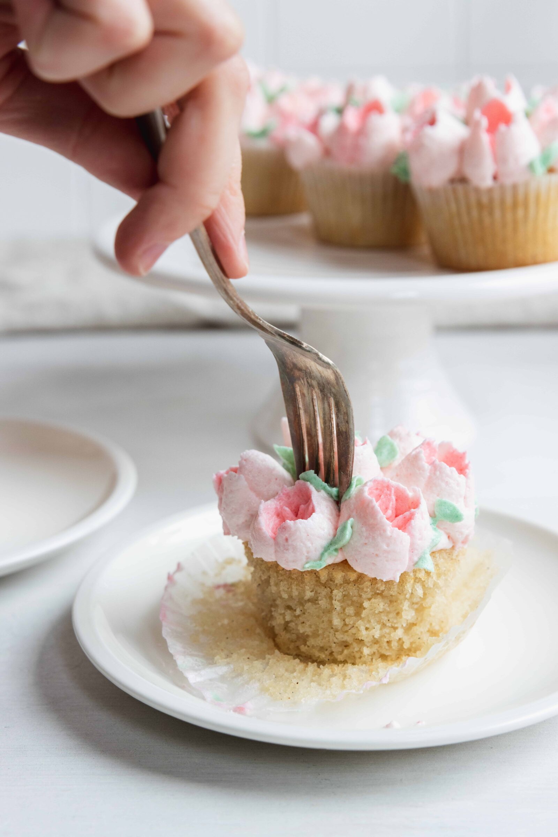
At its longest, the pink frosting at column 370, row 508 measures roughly 7.3 centimetres.
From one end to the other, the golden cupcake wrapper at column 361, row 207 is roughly 5.9 centimetres.
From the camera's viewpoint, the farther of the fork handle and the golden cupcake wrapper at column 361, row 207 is the golden cupcake wrapper.
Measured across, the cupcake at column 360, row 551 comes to 7.9 centimetres.
